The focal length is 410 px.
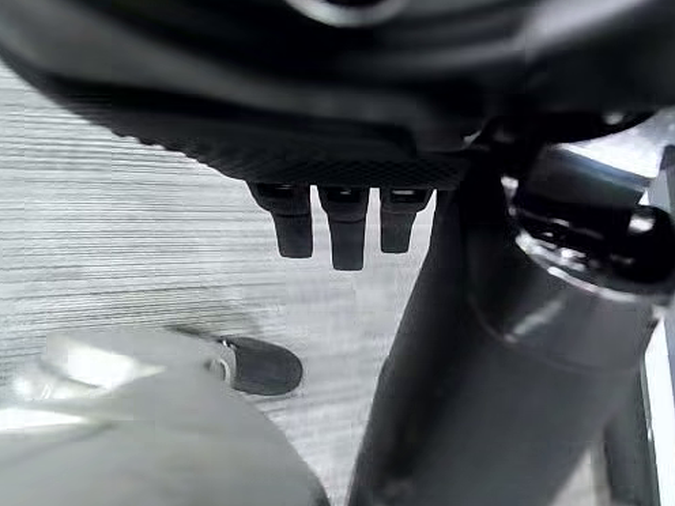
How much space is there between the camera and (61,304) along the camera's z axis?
1.801ft

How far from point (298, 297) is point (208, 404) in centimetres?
37.9

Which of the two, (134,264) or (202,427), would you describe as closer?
(202,427)

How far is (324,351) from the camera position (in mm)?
589

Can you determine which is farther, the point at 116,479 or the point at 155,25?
the point at 116,479

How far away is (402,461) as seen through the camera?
7.7 cm

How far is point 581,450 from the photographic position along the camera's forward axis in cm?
6.1

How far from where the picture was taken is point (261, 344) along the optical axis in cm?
55.7

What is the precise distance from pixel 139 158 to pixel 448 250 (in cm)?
58.6

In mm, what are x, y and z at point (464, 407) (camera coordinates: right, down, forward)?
(20, 25, 64)

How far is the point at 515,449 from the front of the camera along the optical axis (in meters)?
0.062

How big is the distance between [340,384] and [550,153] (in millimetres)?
576

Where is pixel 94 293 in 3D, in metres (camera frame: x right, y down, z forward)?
(-0.295, 0.050, 0.554)

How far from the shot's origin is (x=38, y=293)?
547mm

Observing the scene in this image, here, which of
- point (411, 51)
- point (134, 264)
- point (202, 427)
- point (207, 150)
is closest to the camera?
point (411, 51)

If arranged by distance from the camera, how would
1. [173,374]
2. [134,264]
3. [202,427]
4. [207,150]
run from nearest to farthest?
1. [207,150]
2. [202,427]
3. [173,374]
4. [134,264]

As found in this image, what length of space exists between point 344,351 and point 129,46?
570mm

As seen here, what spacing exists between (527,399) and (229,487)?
117 millimetres

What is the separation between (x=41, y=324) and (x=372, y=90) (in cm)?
61.9

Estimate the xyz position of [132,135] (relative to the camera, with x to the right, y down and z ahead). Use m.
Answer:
(-0.031, -0.018, 0.068)

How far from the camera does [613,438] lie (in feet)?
2.109

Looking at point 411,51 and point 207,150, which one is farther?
point 207,150

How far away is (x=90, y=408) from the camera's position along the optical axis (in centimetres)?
19.1
